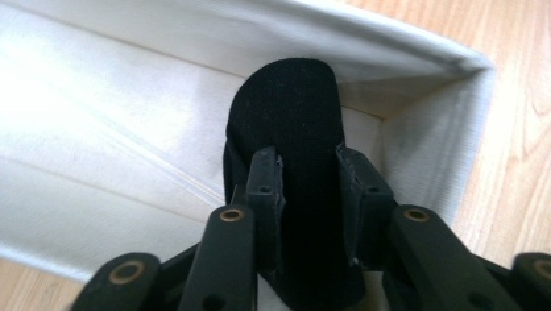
### quick q: point (435, 233) farther from cam than point (496, 222)?
No.

### What's the camera depth reading for point (38, 229)? I need it in centimeters.
18.9

### distance camera point (207, 48)
I need it in centimeters.
17.4

### Between point (291, 197) and point (435, 233), what's the distance? I need it in centimeters.
6.1

### What's the distance from my viewpoint to point (291, 197)? I need it in centimeters.
11.9

### Is the camera more than 7cm away from point (301, 148)?
Yes.

